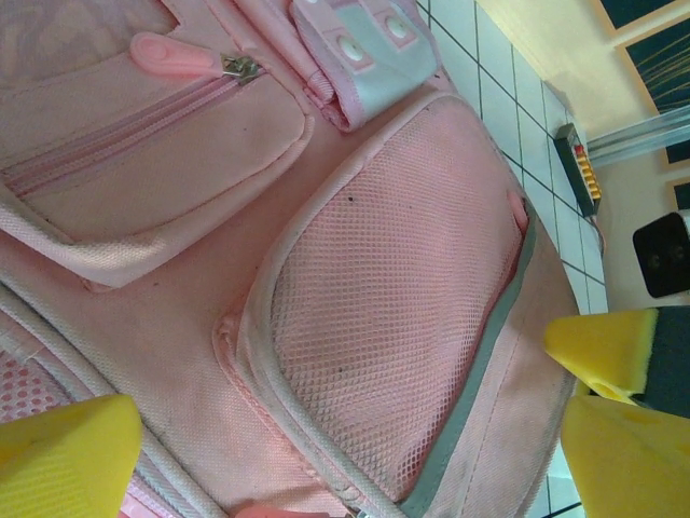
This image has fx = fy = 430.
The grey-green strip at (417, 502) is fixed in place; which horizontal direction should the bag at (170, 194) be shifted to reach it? right
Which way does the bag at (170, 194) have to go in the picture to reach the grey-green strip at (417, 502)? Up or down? down
